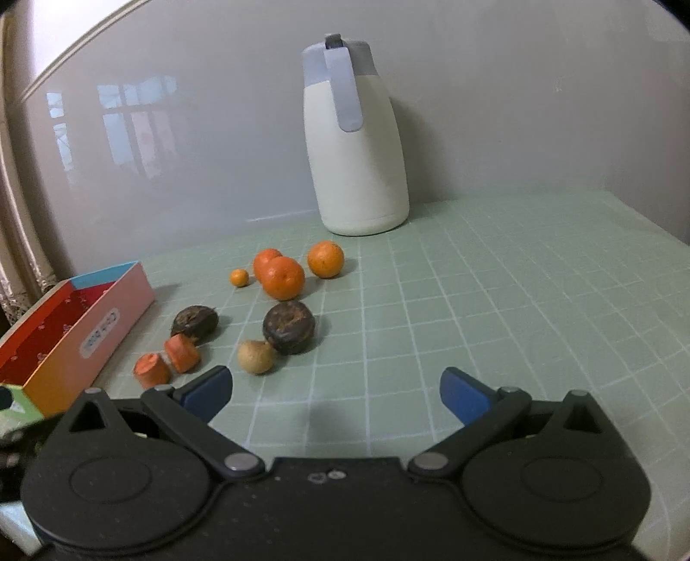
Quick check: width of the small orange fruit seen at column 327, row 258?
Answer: About 3.7 cm.
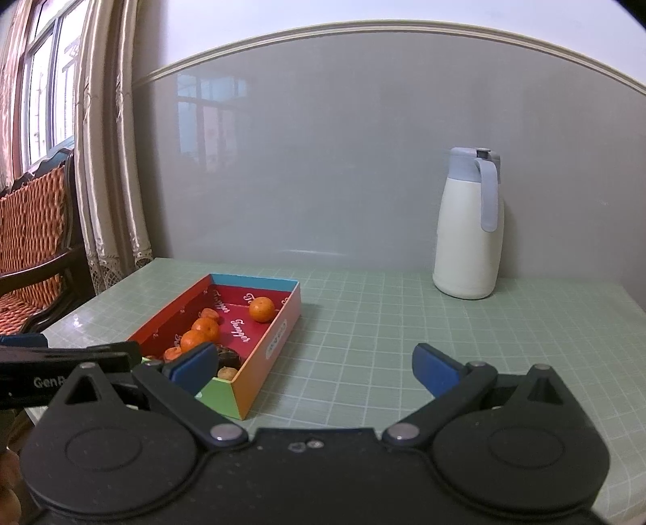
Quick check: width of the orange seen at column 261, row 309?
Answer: About 4.0 cm.
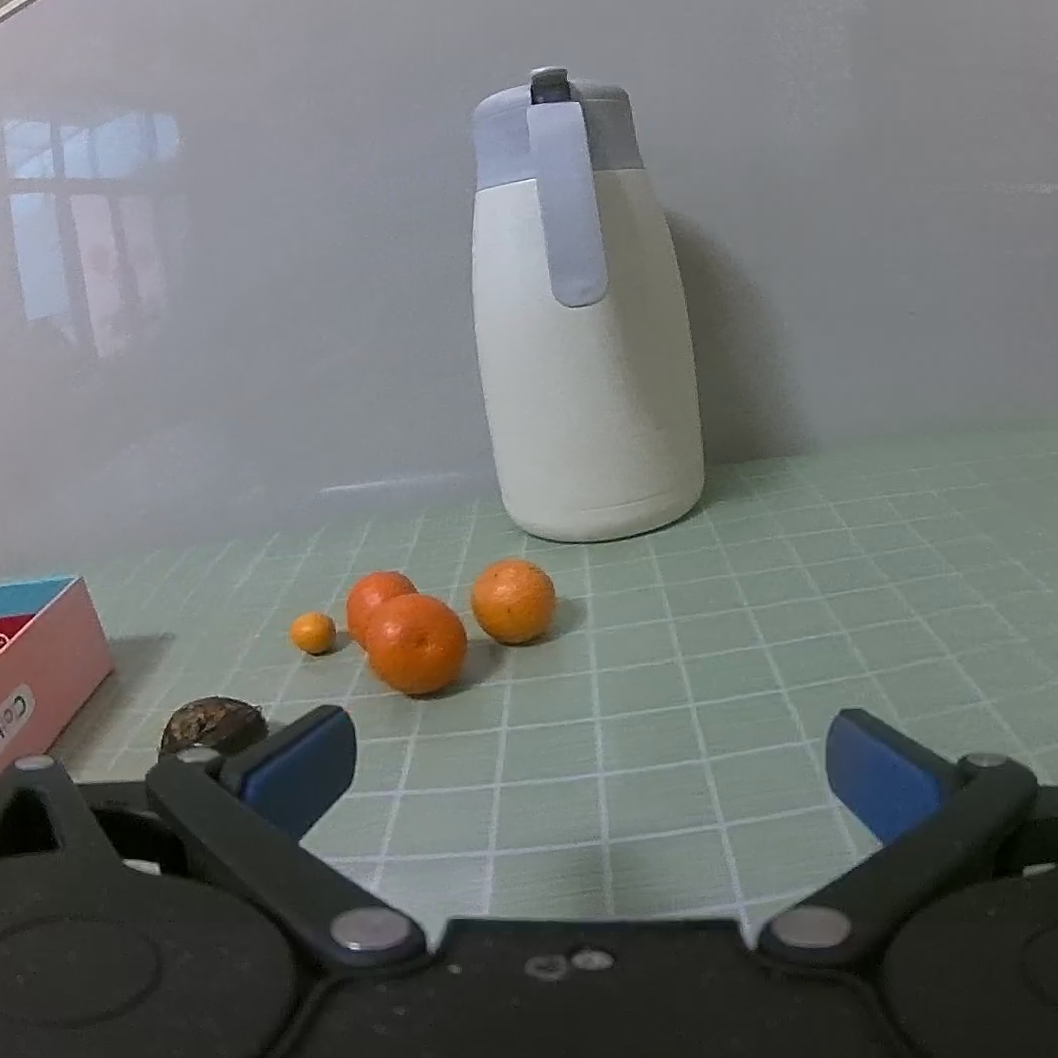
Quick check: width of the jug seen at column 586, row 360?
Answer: About 11.8 cm.
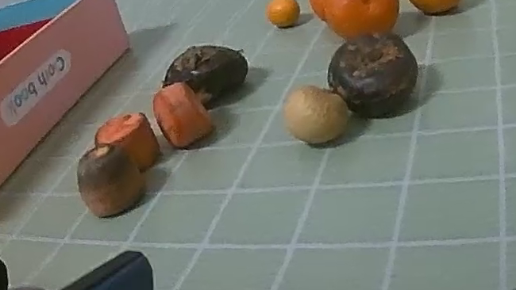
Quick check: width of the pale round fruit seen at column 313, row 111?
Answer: About 2.8 cm.
